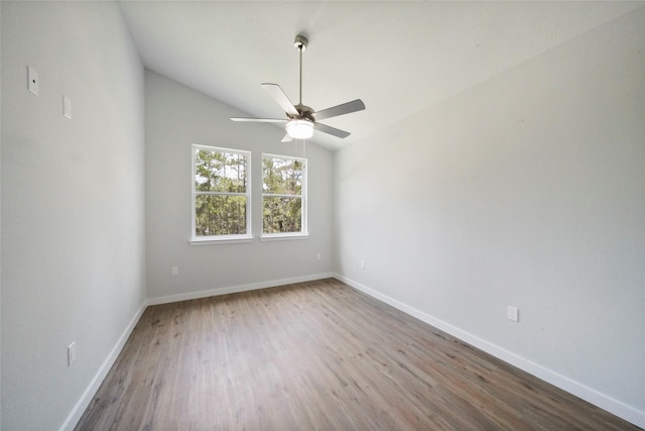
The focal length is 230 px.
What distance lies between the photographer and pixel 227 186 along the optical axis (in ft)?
12.4

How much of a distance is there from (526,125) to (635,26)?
69cm

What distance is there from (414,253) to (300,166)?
2.56 meters

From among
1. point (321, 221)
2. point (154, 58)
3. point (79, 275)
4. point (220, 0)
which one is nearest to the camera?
point (79, 275)

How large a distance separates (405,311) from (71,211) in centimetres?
334

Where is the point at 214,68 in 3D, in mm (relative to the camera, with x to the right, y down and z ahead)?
(-1340, -1820, 2898)

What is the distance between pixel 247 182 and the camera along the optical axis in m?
3.91

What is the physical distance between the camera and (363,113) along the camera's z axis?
3107mm

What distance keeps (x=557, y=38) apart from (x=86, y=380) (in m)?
4.06

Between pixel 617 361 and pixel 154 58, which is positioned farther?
pixel 154 58

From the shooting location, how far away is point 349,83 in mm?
2568

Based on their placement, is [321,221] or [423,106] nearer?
[423,106]

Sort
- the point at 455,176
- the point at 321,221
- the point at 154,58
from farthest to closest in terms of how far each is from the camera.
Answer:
the point at 321,221
the point at 154,58
the point at 455,176

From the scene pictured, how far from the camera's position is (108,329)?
1.94m

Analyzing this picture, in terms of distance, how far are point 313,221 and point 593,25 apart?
12.3 ft

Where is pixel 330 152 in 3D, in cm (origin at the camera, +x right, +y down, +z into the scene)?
(15, -122, 456)

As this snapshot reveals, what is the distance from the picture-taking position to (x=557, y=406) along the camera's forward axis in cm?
159

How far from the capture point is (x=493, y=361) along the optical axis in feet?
6.77

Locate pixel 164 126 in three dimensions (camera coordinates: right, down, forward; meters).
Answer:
(-2.22, -1.25, 3.29)

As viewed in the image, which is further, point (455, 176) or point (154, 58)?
point (154, 58)

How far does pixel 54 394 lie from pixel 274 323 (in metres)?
1.76

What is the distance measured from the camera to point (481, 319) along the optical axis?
2256 millimetres

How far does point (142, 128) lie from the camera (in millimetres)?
3088
